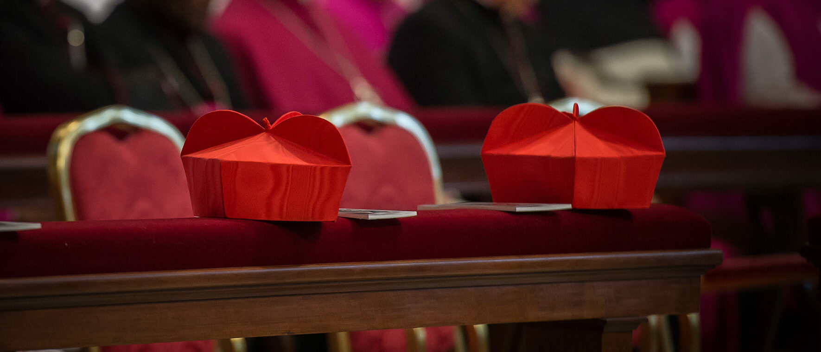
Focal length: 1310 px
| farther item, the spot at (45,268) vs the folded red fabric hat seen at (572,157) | folded red fabric hat seen at (572,157) |
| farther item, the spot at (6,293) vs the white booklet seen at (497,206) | white booklet seen at (497,206) |
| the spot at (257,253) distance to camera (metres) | 1.3 |
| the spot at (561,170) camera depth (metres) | 1.5 |
